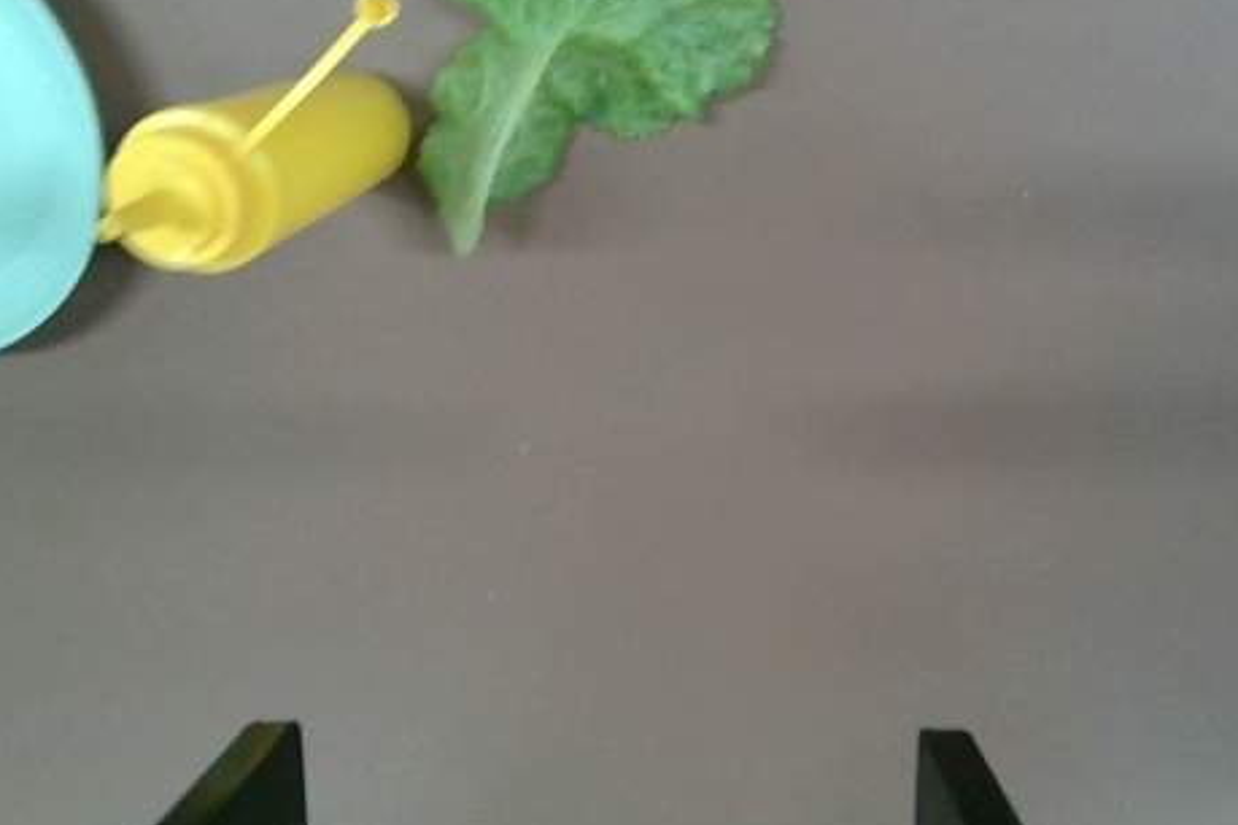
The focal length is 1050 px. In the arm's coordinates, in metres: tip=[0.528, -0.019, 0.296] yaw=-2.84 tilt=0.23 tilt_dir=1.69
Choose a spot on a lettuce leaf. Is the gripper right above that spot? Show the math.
Lettuce leaf: at (602, 6)
Spot straight below the gripper: (684, 279)
Offset right in the image ≈ -0.027 m
Offset up in the image ≈ 0.111 m
Image right, in the arm's axes = (cos(yaw), sin(yaw)) = (cos(-2.84), sin(-2.84)) = (-0.955, -0.297)
Image up, in the arm's axes = (-sin(yaw), cos(yaw)) = (0.297, -0.955)
Move = offset right * image right + offset up * image up = -0.027 * (-0.955, -0.297) + 0.111 * (0.297, -0.955) = (0.059, -0.098) m
Goal = tip + move = (0.528, -0.019) + (0.059, -0.098) = (0.587, -0.117) m
Distance to move = sqrt(0.059^2 + (-0.098)^2) = 0.114 m
Lined up (within 0.02 m)? 0.114 >= 0.02, so no
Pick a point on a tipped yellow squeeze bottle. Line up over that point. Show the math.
Tipped yellow squeeze bottle: at (262, 176)
Spot straight below the gripper: (684, 279)
Offset right in the image ≈ -0.115 m
Offset up in the image ≈ 0.066 m
Image right, in the arm's axes = (cos(yaw), sin(yaw)) = (cos(-2.84), sin(-2.84)) = (-0.955, -0.297)
Image up, in the arm's axes = (-sin(yaw), cos(yaw)) = (0.297, -0.955)
Move = offset right * image right + offset up * image up = -0.115 * (-0.955, -0.297) + 0.066 * (0.297, -0.955) = (0.129, -0.029) m
Goal = tip + move = (0.528, -0.019) + (0.129, -0.029) = (0.657, -0.048) m
Distance to move = sqrt(0.129^2 + (-0.029)^2) = 0.132 m
Lined up to begin with (within 0.02 m)? 0.132 >= 0.02, so no
